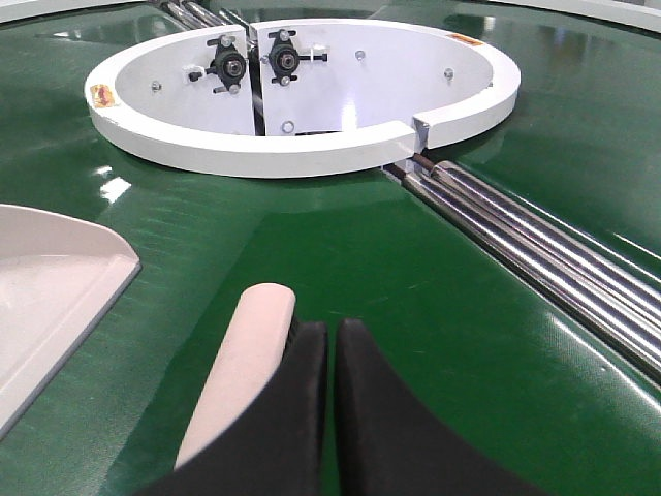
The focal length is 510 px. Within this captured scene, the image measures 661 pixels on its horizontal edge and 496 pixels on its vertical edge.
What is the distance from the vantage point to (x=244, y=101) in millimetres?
1040

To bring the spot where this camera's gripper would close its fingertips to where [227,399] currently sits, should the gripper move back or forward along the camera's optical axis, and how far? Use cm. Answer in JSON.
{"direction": "forward", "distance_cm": 14.6}

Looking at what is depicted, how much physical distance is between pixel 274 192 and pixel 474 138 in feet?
0.955

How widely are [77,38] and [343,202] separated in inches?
32.78

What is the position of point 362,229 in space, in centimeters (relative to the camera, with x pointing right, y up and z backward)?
(3.0, 0.2, -49.2)

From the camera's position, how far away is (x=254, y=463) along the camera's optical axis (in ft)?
0.231

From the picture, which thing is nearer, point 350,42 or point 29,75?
point 29,75

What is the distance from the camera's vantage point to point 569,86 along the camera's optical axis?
2.779ft

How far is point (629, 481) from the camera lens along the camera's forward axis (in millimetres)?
288

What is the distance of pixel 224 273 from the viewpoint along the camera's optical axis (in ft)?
1.440

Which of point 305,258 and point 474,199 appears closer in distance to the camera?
point 305,258

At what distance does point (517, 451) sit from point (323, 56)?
0.898 metres

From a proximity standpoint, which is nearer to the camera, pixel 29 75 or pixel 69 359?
pixel 69 359

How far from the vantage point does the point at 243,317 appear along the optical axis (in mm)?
316

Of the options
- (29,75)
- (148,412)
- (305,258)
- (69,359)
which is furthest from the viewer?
(29,75)

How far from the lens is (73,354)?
36.6cm

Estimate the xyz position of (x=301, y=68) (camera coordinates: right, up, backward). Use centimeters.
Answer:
(-6.1, 33.6, -105.4)

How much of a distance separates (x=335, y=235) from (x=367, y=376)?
38.5 centimetres

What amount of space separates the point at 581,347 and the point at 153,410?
0.973 feet

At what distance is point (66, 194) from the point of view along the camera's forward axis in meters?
0.546

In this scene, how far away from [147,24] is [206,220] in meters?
0.865

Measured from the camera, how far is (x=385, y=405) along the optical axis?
0.295ft

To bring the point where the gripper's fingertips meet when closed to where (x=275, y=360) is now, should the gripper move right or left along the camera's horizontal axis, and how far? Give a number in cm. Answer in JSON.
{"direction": "left", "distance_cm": 3.1}

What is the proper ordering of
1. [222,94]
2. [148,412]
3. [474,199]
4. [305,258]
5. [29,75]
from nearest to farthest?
1. [148,412]
2. [305,258]
3. [474,199]
4. [29,75]
5. [222,94]

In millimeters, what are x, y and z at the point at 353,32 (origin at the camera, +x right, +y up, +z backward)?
(46, 401, -1032)

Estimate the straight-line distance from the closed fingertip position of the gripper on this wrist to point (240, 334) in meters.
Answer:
0.195

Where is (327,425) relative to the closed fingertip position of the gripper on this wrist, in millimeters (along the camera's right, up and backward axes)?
(-2, -97, -216)
